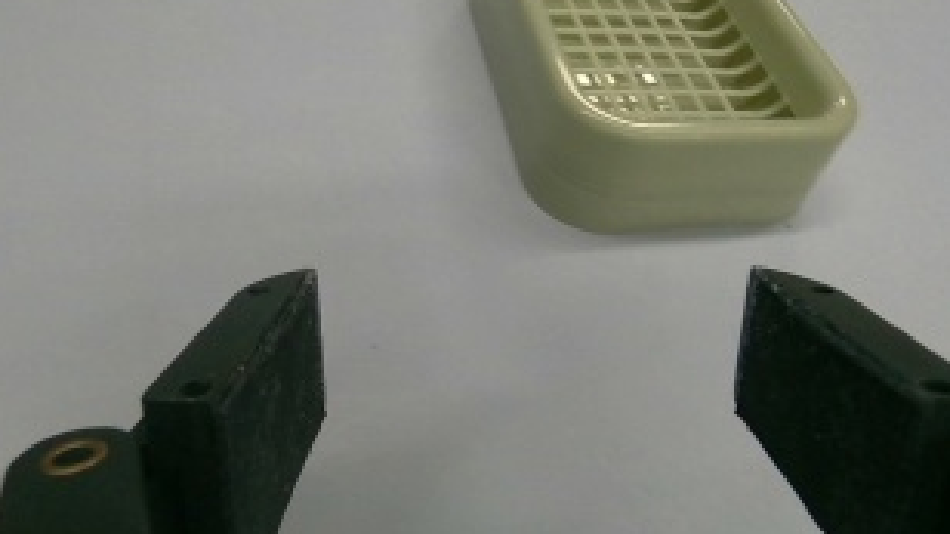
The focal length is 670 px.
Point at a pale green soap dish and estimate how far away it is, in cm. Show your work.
Location: (677, 103)
Opposite edges: (488, 67), (831, 67)
Apparent size = 831 - 488 = 343 px
Actual size ≈ 9.8 cm
Distance from the camera = focal length × actual size / apparent size = 670 × 9.8 / 343 = 19.1 cm
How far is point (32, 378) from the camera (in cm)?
13.7
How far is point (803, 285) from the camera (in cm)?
9.3
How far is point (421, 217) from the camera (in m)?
0.177
